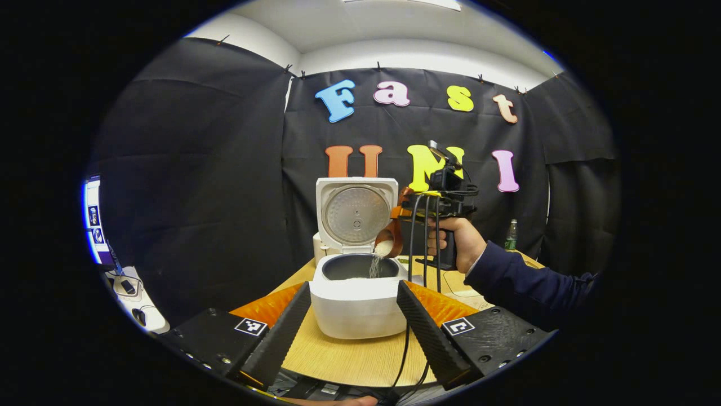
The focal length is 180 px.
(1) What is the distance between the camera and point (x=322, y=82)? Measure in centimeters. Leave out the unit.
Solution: 91.7
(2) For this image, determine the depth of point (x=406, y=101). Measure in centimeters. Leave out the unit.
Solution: 86.4
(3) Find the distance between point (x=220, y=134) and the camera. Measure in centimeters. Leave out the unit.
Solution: 56.4
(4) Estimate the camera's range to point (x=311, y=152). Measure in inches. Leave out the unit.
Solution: 37.2
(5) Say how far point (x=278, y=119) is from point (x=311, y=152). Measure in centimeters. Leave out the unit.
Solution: 32.4
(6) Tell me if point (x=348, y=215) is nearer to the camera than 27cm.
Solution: No
